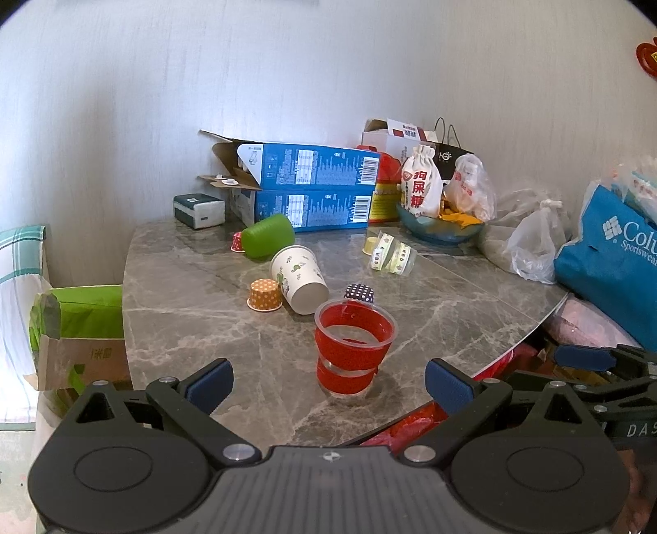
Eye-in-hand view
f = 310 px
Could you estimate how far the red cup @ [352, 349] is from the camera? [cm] 24.1 cm.
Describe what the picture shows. A gripper faces a marbled table holding assorted cups, small baking cups, boxes and a bowl, with bags gathered on the right.
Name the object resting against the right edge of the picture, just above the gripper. It is a large shopping bag with printed lettering on it.
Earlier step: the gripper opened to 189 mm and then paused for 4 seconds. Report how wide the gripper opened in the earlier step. 189 mm
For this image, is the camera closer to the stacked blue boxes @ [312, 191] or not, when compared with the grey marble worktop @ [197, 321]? No.
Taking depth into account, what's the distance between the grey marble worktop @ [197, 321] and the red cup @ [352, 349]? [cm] 21.6 cm.
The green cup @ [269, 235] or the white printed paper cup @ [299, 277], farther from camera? The green cup.
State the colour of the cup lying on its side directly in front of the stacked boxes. Green
